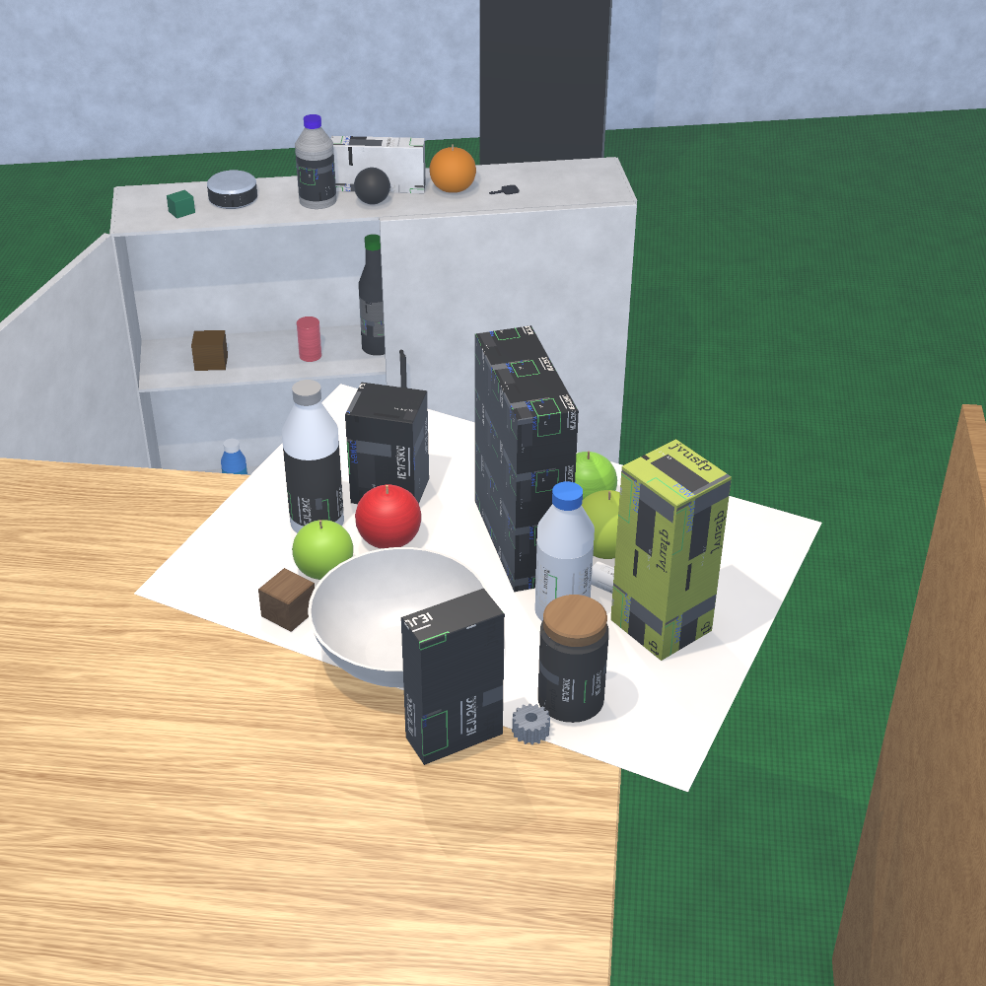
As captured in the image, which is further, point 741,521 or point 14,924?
point 741,521

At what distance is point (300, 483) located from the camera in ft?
5.548

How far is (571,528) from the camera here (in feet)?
5.096

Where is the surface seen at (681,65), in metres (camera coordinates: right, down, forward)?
(0.522, -1.181, 4.346)

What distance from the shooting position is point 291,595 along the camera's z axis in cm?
160.2

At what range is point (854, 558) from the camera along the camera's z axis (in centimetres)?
299.1

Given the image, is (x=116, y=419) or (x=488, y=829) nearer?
(x=488, y=829)

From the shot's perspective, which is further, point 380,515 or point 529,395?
point 380,515

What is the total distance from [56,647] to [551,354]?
1.480 meters

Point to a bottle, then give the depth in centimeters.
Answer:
[563, 548], 155.9 centimeters

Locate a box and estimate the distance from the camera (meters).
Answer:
(387, 440), 1.715 meters

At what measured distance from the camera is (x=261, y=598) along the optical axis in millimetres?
1616

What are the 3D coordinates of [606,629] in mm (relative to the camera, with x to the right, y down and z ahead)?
(107, 128, 1480)

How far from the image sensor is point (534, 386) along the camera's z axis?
1.573 m

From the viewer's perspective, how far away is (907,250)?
3.910 m

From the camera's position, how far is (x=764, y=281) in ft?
12.434

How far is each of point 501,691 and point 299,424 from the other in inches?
14.98

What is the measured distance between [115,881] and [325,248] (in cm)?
173.1

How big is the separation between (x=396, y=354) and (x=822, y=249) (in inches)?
58.66
